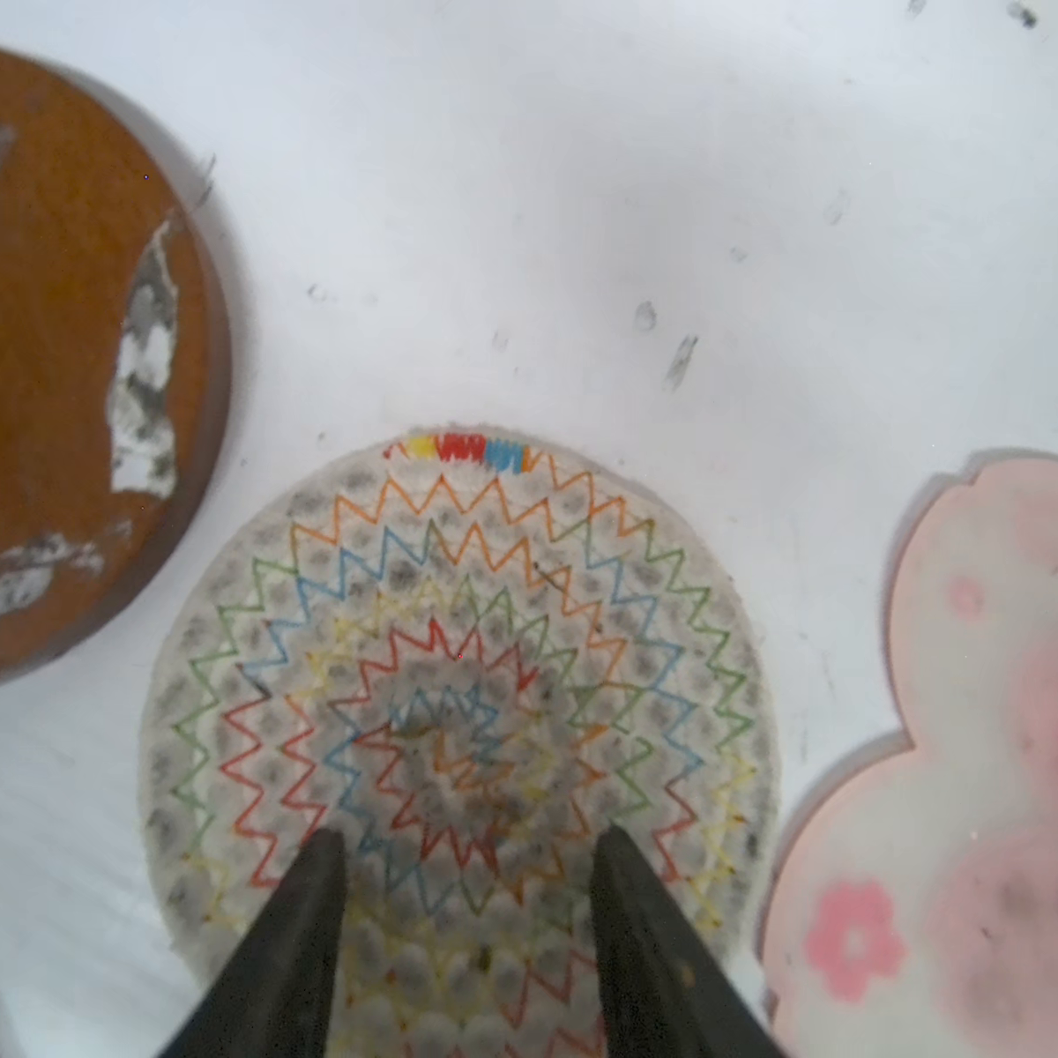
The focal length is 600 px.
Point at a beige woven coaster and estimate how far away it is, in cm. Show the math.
Location: (447, 641)
Edge pixels: (139, 741), (773, 741)
Apparent size = 773 - 139 = 634 px
True size ≈ 11.0 cm
Depth = focal length * true size / apparent size = 600 * 11.0 / 634 = 10.4 cm
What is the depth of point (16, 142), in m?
0.101
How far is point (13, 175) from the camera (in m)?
0.101
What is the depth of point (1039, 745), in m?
0.109
